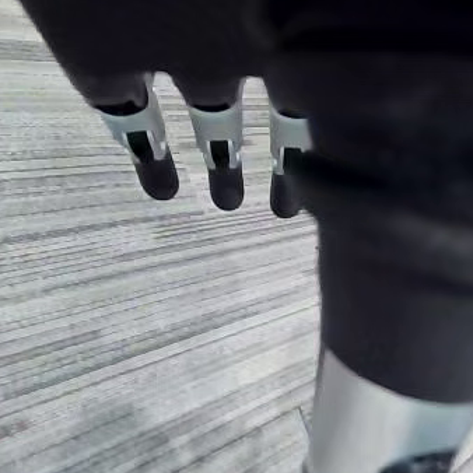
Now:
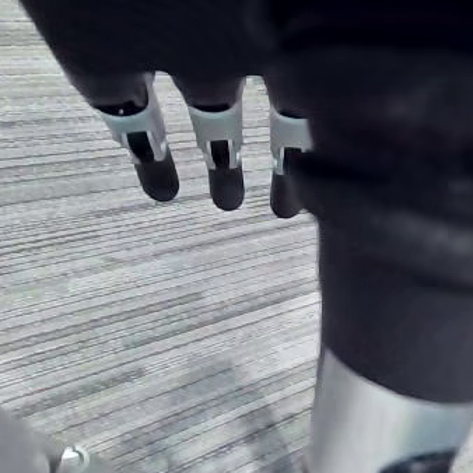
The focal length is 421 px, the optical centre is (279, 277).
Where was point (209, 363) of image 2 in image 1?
[106, 408]
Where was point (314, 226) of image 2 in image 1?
[225, 256]
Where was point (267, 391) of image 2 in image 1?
[173, 434]
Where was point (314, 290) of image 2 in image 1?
[226, 323]
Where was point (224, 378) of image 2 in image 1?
[124, 424]
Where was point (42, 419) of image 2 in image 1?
out of view
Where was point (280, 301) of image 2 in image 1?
[189, 336]
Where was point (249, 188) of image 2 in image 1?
[156, 216]
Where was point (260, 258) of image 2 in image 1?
[167, 291]
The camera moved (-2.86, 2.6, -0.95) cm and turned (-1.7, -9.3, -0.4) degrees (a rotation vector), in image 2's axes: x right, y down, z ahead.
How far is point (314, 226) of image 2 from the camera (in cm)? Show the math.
Same point in image 1: (225, 256)
Lens distortion: small
With the camera's turn undone = (225, 256) rotated by (1.7, 9.3, 0.4) degrees = (294, 243)
Parallax in x = 294 - 314 = -20 px
Pixels from centre = 294 - 279 = 15 px
Depth = (focal length * move right - pixels from centre * move ahead) / parallax = (421 * (-2.86) - 15 * (-0.95)) / (-20) = (-1204.06 - (-14.25)) / (-20) = -1189.81 / (-20) = 59.5 cm
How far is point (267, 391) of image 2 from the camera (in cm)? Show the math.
Same point in image 1: (173, 434)
Lens distortion: small
With the camera's turn undone = (173, 434) rotated by (1.7, 9.3, 0.4) degrees = (243, 415)
Parallax in x = 243 - 267 = -24 px
Pixels from centre = 243 - 279 = -36 px
Depth = (focal length * move right - pixels from centre * move ahead) / parallax = (421 * (-2.86) - (-36) * (-0.95)) / (-24) = (-1204.06 - 34.2) / (-24) = -1238.26 / (-24) = 51.6 cm
